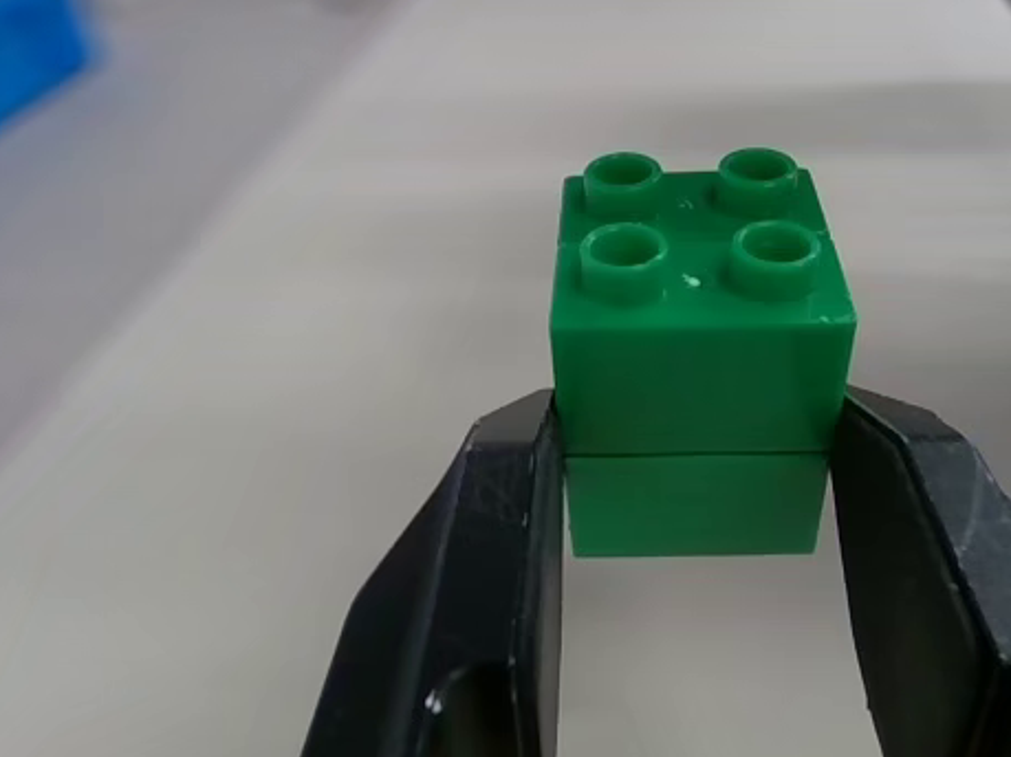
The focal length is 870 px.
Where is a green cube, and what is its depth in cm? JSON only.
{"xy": [703, 322], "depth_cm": 8.9}
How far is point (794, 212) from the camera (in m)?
0.103
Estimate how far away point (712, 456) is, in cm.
10.1
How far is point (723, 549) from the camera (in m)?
0.111
